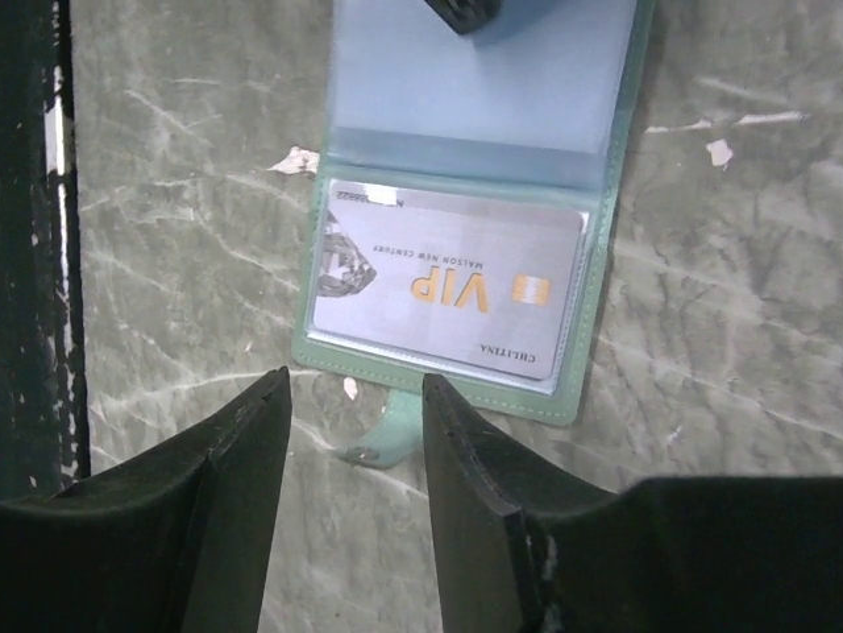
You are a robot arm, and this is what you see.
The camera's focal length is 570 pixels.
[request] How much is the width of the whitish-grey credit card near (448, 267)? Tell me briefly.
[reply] Maybe 5.5 cm.
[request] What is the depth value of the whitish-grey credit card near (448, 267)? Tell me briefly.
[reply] Close to 19.6 cm.
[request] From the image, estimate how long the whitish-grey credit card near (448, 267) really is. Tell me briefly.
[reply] Probably 8.7 cm.
